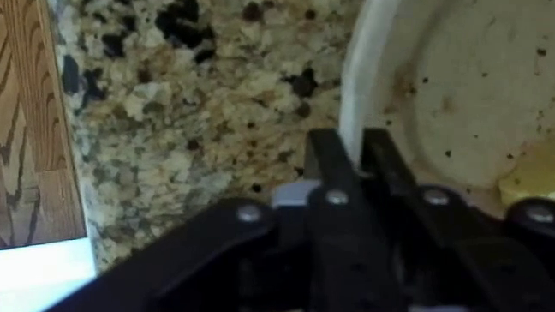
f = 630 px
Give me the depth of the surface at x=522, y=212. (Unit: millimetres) 126 mm
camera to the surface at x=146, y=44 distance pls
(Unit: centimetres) 22.1 cm
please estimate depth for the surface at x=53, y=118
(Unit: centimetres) 112.4 cm
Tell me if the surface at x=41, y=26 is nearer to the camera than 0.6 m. no
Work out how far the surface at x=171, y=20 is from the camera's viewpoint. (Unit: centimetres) 22.0 cm
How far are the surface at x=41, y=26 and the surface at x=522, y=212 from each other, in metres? 1.080 m
